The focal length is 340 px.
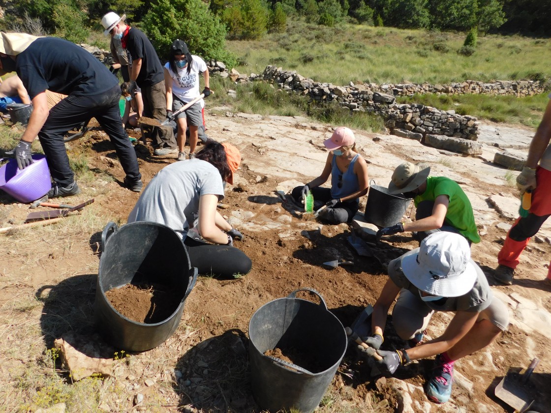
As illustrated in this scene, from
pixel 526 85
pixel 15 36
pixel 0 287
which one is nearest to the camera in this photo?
pixel 0 287

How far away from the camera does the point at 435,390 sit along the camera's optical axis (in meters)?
2.07

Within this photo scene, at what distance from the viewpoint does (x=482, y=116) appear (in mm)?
12023

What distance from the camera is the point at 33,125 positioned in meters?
2.99

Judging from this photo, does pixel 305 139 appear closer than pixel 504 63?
Yes

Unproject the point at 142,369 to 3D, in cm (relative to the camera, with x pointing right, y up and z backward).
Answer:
(-77, -95, -200)

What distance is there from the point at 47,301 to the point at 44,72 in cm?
200

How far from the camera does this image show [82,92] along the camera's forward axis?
327 centimetres

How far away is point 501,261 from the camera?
3.25 m

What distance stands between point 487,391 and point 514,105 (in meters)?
14.1

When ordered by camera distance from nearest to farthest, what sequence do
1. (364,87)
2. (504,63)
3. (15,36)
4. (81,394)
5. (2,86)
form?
(81,394)
(15,36)
(2,86)
(364,87)
(504,63)

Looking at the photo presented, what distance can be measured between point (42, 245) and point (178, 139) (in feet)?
8.41

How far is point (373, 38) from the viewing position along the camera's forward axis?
25.5 m

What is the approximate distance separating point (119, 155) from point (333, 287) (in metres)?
2.74

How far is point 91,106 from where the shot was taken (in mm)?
3334

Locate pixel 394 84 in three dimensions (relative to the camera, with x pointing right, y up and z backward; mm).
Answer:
(4419, 4529, -12727)

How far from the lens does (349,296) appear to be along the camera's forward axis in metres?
2.79

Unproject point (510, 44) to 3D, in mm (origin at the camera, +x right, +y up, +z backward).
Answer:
(18718, 12956, -27266)

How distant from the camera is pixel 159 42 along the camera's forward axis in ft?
39.4

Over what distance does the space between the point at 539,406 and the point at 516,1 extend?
5100 cm

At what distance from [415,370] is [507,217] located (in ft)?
10.4

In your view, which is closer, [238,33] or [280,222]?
[280,222]

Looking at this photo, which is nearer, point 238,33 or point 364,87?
point 364,87
